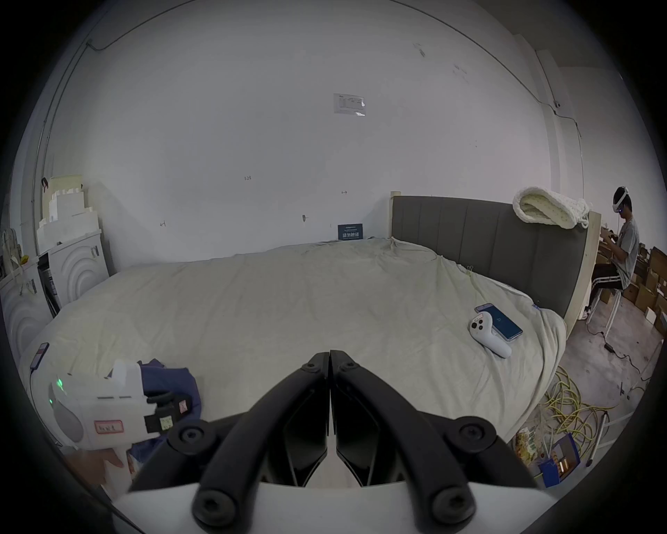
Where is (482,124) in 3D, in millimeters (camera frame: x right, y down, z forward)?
(1510, -1458, 1272)

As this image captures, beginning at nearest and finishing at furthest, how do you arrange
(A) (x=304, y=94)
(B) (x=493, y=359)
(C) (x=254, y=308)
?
(B) (x=493, y=359) < (C) (x=254, y=308) < (A) (x=304, y=94)

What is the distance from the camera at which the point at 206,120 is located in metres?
0.846

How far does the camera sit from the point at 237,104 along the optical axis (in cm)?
86.7

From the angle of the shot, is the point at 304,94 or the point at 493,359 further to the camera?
the point at 304,94

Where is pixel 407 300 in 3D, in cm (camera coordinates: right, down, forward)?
(21.3, 9.5, 53.9)

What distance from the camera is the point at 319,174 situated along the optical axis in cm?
115.6

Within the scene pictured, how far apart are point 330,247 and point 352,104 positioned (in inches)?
39.23

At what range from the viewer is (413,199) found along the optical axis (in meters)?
0.990

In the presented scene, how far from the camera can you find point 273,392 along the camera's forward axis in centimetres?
6.4

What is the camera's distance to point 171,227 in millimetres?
1000

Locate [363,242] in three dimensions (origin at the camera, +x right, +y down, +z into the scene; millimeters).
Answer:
(178, -152, 1183)

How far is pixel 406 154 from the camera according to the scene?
1.238 metres

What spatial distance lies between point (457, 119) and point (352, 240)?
1533 millimetres

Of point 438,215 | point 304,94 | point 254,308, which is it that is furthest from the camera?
point 304,94

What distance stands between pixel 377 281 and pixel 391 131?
3.798 ft

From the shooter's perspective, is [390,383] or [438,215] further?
[438,215]

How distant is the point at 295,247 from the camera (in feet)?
3.836

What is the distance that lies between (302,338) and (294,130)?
1189 mm

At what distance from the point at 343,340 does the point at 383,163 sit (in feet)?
4.079

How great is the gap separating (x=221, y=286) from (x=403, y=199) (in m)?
1.059

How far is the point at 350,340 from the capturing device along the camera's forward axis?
1.344ft

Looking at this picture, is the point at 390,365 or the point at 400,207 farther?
the point at 400,207
